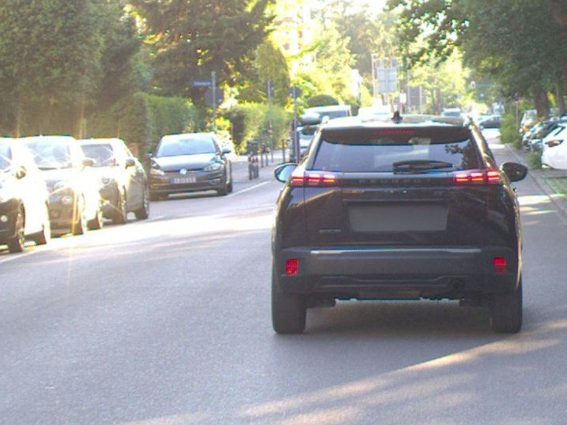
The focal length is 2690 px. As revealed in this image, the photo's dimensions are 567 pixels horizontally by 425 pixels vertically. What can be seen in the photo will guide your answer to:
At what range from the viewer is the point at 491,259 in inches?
703

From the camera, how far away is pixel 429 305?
18.5m

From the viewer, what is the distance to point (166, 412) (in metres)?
14.5

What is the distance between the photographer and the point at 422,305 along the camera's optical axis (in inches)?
726

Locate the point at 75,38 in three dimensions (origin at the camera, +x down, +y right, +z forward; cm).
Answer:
(-404, -487, 6305)

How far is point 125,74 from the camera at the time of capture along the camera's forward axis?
75231mm

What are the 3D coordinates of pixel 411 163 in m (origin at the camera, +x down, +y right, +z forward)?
(-0.32, 0.86, 18.07)

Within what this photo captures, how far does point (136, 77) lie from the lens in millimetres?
75811

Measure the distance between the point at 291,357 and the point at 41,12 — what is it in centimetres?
4575

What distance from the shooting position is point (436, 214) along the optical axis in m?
17.9

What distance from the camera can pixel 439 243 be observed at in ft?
59.0

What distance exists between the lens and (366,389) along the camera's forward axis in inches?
612

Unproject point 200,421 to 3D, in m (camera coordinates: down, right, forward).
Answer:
(1.09, -0.43, 14.12)
